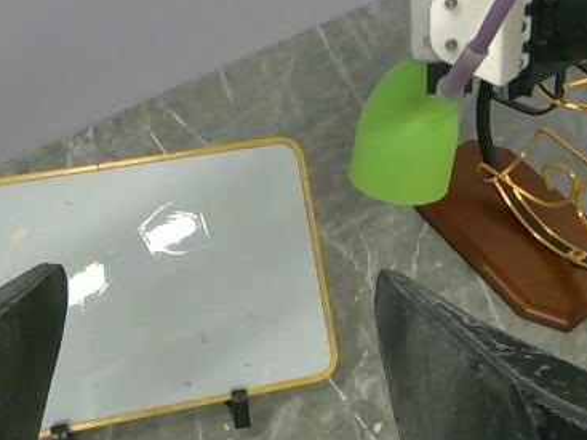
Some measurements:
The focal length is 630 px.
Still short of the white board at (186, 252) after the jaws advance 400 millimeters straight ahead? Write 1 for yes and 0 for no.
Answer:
0
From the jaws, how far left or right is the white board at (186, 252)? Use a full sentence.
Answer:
For the fingers to line up with the white board at (186, 252), the hand should shift 1.5 inches to the left.
